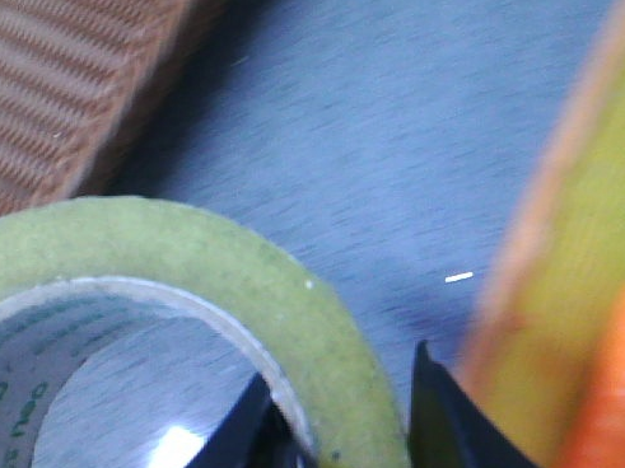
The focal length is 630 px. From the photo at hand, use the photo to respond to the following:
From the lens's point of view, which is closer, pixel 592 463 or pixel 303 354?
pixel 303 354

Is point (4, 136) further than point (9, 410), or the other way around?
point (4, 136)

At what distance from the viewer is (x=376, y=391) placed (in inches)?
3.72

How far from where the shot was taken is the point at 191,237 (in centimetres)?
9.5

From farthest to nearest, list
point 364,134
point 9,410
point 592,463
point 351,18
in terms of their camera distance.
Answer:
point 351,18 → point 364,134 → point 592,463 → point 9,410

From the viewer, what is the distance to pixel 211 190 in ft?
1.127

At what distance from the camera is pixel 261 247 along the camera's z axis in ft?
0.324

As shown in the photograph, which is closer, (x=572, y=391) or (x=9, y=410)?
(x=9, y=410)

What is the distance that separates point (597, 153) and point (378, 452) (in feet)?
0.630

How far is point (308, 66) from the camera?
14.12 inches

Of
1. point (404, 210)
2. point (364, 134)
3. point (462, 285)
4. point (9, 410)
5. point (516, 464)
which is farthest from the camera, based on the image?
point (364, 134)

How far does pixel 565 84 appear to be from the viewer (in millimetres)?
314

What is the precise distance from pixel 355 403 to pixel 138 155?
29.8 cm

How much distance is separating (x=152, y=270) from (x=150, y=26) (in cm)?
24.4

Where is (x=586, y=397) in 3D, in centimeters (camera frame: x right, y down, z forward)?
(10.5, 6.3, 23.7)

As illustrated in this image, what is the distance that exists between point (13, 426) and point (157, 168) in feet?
0.805

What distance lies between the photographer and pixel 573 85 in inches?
12.30

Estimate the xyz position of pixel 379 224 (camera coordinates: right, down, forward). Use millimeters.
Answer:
(34, -5, 312)

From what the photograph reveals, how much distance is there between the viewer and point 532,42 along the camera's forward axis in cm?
32.9

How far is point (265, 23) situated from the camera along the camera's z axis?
0.376 m

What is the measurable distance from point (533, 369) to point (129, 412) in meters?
0.193

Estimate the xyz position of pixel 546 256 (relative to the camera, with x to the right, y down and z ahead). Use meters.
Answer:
(0.088, 0.008, 0.232)

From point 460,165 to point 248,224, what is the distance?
11.3cm
